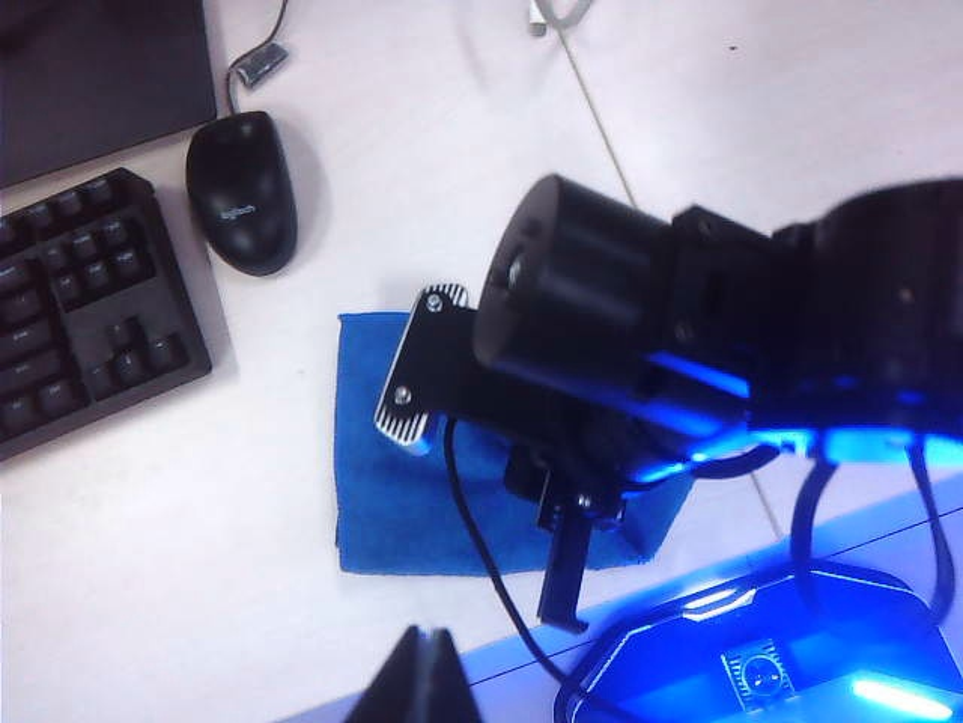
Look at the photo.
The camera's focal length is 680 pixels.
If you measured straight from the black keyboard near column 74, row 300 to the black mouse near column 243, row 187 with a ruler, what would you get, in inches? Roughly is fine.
~5 in

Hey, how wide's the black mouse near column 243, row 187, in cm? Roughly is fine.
~6 cm

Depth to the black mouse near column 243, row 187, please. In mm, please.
~412 mm

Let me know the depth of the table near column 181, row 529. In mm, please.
~406 mm

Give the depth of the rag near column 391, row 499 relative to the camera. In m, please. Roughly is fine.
~0.39 m

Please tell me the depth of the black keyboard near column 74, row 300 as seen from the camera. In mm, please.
~406 mm

